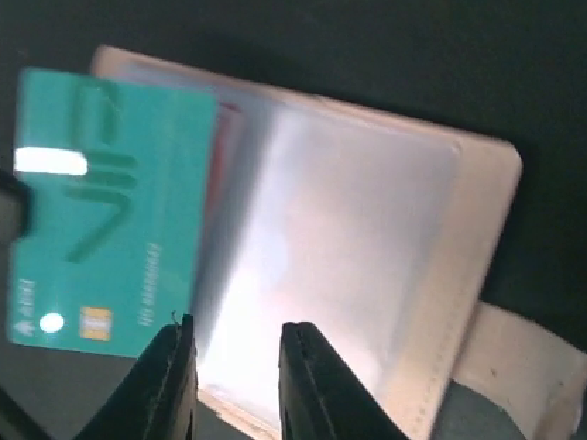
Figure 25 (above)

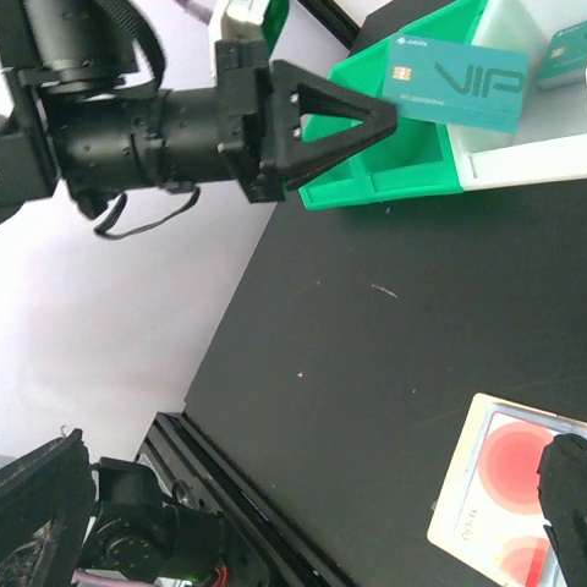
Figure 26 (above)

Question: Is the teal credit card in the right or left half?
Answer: right

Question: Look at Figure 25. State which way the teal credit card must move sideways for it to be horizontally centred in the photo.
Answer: right

